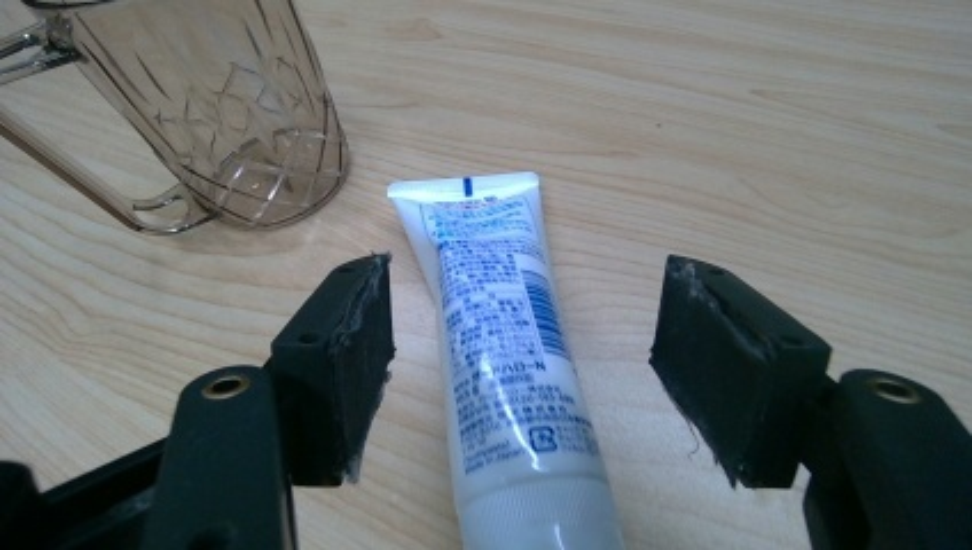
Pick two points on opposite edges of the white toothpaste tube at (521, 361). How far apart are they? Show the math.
True size ~ 3.4 cm
Edge pixels: (446, 378), (567, 352)
Size in the image = sqrt((567 - 446)**2 + (378 - 352)**2) = 124 px
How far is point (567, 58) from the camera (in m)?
0.269
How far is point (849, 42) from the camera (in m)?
0.254
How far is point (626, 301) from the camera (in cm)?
18.0
